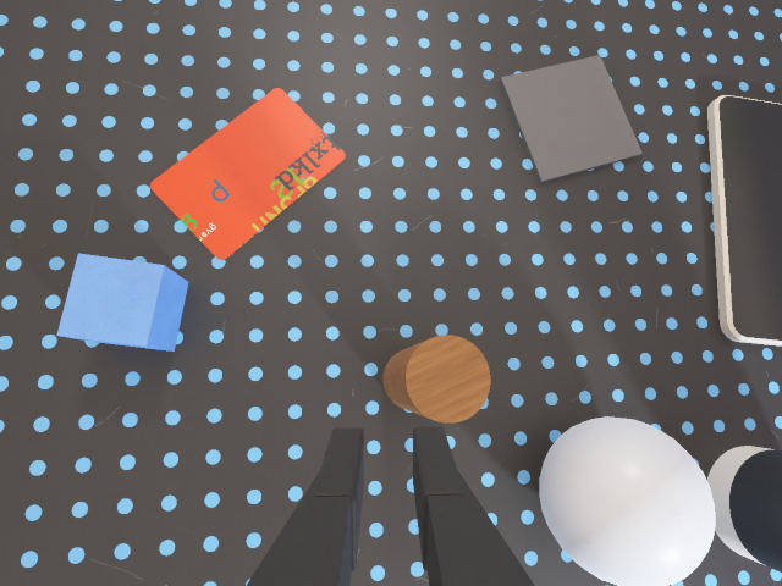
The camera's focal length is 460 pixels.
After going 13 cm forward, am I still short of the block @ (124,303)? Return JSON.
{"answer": false}
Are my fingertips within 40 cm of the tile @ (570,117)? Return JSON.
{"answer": true}
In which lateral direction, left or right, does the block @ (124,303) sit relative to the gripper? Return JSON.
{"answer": "left"}
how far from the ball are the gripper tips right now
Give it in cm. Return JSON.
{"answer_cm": 10.0}
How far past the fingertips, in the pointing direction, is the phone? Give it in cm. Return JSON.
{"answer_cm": 13.8}
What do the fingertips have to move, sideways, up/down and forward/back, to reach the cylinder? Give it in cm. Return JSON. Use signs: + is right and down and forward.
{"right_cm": 1.8, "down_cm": -1.4, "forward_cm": 3.1}
